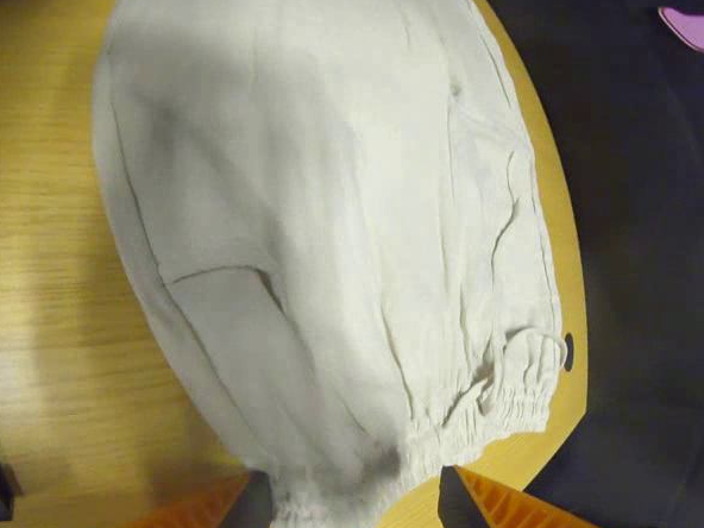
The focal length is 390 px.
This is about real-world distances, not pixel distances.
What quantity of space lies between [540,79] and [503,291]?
0.566m

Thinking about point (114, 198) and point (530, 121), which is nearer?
point (114, 198)

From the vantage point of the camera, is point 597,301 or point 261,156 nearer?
point 261,156

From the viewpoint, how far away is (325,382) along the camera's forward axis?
0.471 ft

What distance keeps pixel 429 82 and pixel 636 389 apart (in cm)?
54.9

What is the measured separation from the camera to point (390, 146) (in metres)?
0.209

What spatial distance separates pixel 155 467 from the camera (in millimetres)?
99

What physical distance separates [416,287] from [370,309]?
0.040 metres

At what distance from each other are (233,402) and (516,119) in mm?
458

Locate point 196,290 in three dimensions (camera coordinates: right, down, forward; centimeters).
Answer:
(-5.4, 0.9, 12.4)

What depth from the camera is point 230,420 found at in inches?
4.74

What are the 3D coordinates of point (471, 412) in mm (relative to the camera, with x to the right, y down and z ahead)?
(70, 95, 197)

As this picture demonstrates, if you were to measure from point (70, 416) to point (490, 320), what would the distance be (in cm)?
24.1

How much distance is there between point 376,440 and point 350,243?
0.100m

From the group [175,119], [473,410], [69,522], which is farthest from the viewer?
[473,410]

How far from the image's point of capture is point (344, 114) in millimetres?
187

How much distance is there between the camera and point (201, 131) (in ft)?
0.430

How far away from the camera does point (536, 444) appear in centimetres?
32.7

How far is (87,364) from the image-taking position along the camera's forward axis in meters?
0.094

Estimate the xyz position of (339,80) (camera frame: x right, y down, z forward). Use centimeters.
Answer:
(-0.6, -11.8, 19.2)

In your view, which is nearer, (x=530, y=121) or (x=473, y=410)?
(x=473, y=410)

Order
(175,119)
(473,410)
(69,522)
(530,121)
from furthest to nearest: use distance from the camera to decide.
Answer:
(530,121), (473,410), (175,119), (69,522)

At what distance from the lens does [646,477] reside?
0.359 m
